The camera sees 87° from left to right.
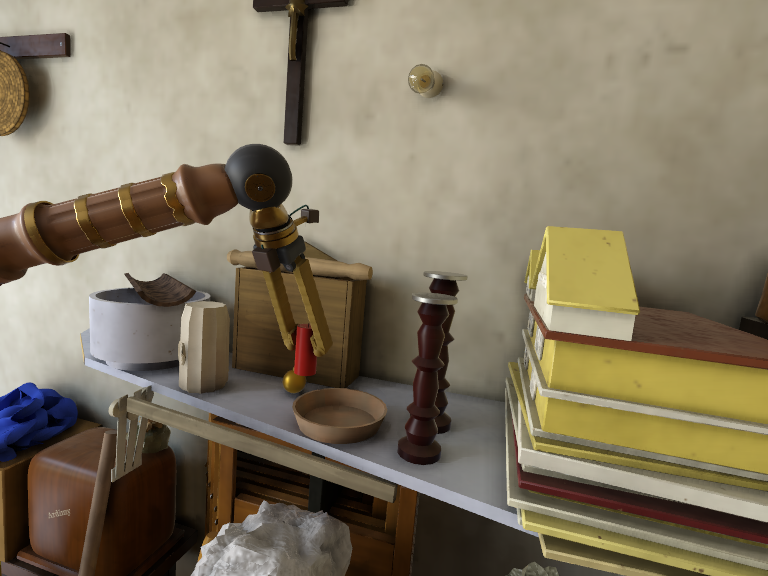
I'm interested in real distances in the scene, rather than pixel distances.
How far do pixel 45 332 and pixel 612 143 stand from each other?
5.548 feet

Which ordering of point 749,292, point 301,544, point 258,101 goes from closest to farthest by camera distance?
1. point 301,544
2. point 749,292
3. point 258,101

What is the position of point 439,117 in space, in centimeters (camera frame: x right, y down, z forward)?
(12.5, -38.4, 91.1)

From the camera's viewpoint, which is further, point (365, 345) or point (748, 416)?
point (365, 345)

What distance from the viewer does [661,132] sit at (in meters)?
0.800

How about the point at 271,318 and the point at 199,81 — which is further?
the point at 199,81

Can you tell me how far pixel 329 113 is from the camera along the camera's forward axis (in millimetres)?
979

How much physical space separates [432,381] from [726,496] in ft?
1.222

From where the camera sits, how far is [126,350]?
892 millimetres

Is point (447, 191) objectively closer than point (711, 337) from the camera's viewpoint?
No

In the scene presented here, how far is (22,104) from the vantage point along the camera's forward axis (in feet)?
3.807

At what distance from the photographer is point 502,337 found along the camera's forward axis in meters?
0.921

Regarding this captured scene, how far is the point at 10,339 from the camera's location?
1.353 m

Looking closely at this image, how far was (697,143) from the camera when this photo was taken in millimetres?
786

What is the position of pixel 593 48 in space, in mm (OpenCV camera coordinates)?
(423, -484, 817)

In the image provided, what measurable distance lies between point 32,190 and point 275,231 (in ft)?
3.801

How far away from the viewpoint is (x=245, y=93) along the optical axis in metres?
1.033

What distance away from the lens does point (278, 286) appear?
70.9 centimetres

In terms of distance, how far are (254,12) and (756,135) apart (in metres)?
1.124

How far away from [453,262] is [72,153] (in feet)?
3.846

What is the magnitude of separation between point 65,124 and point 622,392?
5.090 ft

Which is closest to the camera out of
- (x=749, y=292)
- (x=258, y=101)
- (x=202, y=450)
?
(x=749, y=292)

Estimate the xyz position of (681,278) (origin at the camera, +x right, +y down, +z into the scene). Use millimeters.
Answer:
(600, -19, 815)
